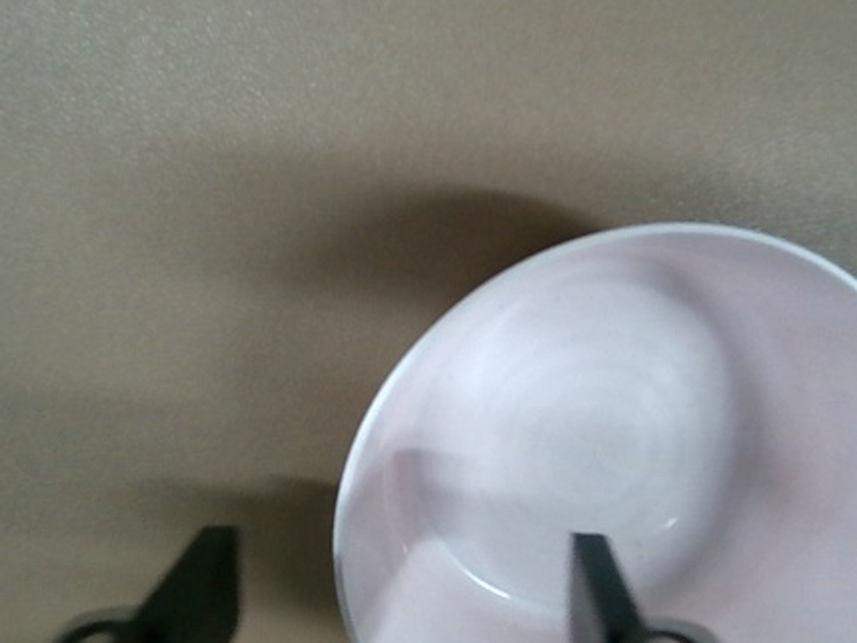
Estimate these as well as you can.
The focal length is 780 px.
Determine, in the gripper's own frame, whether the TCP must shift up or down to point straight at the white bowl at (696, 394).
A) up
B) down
A) up
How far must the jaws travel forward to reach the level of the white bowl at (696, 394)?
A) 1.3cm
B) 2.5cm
B) 2.5cm
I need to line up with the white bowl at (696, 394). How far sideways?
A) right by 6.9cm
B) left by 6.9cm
A) right by 6.9cm
